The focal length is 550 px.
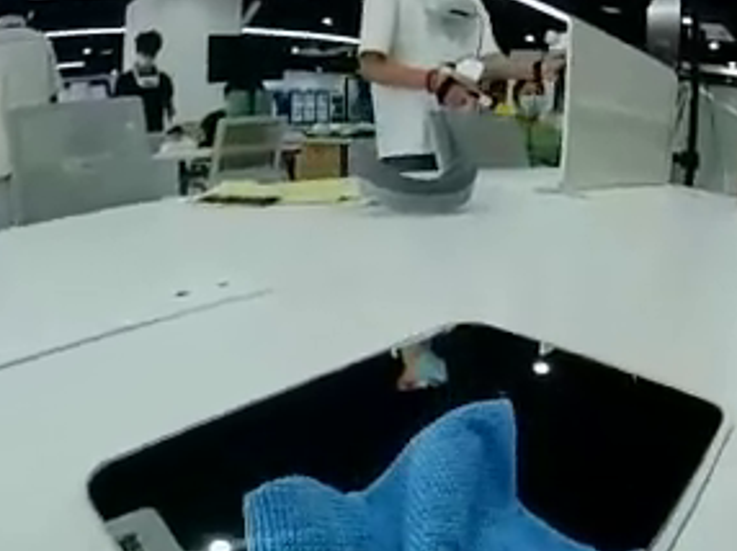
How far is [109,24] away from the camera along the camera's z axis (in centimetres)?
566.0

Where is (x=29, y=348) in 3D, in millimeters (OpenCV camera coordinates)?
(-213, 38, 291)

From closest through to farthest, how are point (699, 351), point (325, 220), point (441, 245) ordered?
point (699, 351) → point (441, 245) → point (325, 220)

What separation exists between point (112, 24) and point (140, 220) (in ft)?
21.28

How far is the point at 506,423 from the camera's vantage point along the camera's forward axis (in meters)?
0.15

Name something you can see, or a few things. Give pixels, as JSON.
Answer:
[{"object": "mirror", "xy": [593, 436]}]

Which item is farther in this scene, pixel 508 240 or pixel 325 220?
pixel 325 220

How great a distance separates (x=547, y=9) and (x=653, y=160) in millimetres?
5034

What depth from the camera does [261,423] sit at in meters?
0.21

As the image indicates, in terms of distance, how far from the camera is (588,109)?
1037 millimetres

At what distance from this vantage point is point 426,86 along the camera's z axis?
1434mm

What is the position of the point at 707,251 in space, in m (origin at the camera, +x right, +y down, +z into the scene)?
(0.403, -0.041, 0.564)

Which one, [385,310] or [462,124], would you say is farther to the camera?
[462,124]

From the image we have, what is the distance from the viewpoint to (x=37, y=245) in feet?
1.98

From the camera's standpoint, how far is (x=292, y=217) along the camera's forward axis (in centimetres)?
69.1

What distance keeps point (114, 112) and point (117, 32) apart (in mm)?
5574

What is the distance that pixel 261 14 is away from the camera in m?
5.79

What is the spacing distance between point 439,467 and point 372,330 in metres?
0.18
